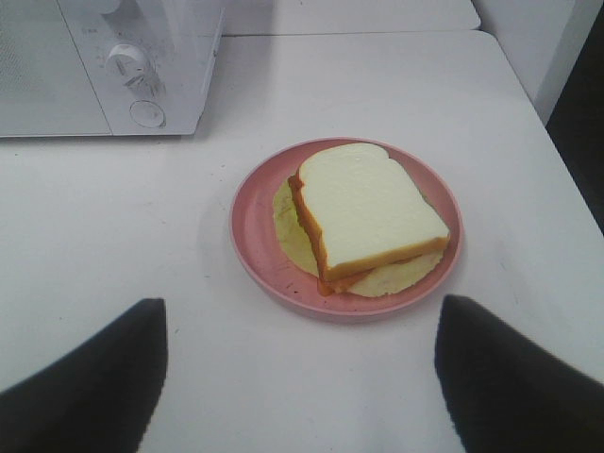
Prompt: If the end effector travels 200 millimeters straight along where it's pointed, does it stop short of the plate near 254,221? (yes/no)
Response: Yes

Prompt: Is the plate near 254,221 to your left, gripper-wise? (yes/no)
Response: Yes

